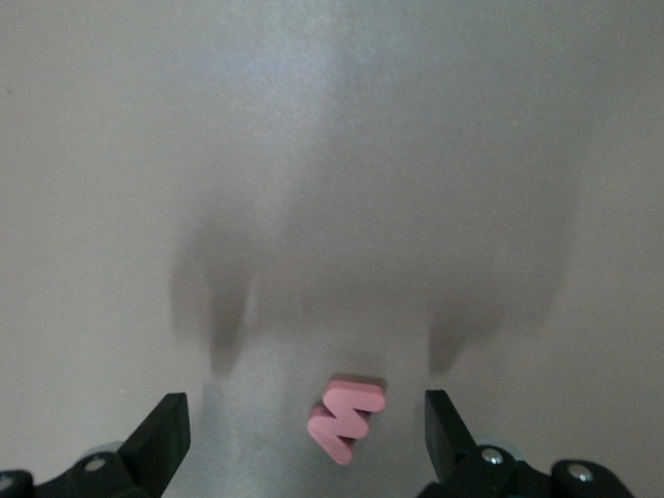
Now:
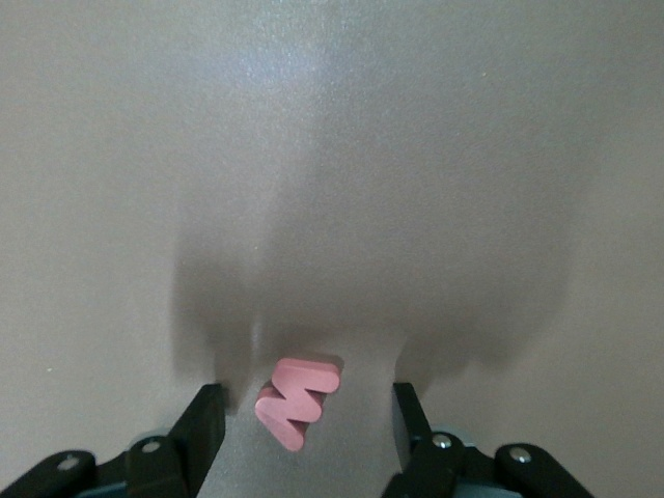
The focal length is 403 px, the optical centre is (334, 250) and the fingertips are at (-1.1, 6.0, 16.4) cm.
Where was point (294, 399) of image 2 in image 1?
[343, 418]
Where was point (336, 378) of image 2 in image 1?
[381, 398]
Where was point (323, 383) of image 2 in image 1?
[369, 403]
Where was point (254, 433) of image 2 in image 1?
[306, 448]
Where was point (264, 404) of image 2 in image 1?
[316, 422]
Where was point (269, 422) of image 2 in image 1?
[321, 439]
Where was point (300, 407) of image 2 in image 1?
[349, 425]
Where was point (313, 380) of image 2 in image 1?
[361, 400]
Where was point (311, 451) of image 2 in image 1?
[357, 464]
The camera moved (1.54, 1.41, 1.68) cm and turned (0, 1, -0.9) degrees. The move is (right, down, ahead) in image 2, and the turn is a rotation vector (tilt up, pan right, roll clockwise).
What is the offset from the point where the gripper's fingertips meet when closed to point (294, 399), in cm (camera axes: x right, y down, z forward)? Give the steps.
In image 1: (343, 418)
Lens distortion: small
Corrected for the turn = (343, 418) rotated by (0, -1, 0.9) degrees = (333, 418)
Shift in x = 333 - 294 = 39 px
Pixels from centre = 333 - 334 = -1 px
Depth = (focal length × move right - pixels from centre × move ahead) / shift = (403 × 1.54 - (-1) × 1.68) / 39 = (620.62 - (-1.68)) / 39 = 622.3 / 39 = 16.0 cm
Right of the camera = (x - centre x) × depth / focal length = (294 - 334) × 16.0 / 403 = -1.6 cm
Down from the camera = (y - centre y) × depth / focal length = (399 - 250) × 16.0 / 403 = 5.9 cm
From the fingertips = (right, down, depth) - fingertips = (-1.6, 5.9, 16.0) - (-1.1, 6.0, 16.4) = (-0.5, -0.1, -0.4) cm
If I closed now, would that point be between the fingertips? yes
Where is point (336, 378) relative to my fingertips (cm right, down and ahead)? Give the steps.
In image 1: (381, 398)
Lens distortion: small
Corrected for the turn = (381, 398) rotated by (0, -1, 0.9) degrees = (372, 398)
Shift in x = 372 - 336 = 36 px
Pixels from centre = 372 - 334 = 38 px
Depth = (focal length × move right - pixels from centre × move ahead) / shift = (403 × 1.54 - 38 × 1.68) / 36 = (620.62 - 63.84) / 36 = 556.78 / 36 = 15.5 cm
Right of the camera = (x - centre x) × depth / focal length = (336 - 334) × 15.5 / 403 = 0.1 cm
Down from the camera = (y - centre y) × depth / focal length = (378 - 250) × 15.5 / 403 = 4.9 cm
From the fingertips = (right, down, depth) - fingertips = (0.1, 4.9, 15.5) - (-1.1, 6.0, 16.4) = (1.2, -1.1, -0.9) cm
If I closed now, would that point be between the fingertips? maybe
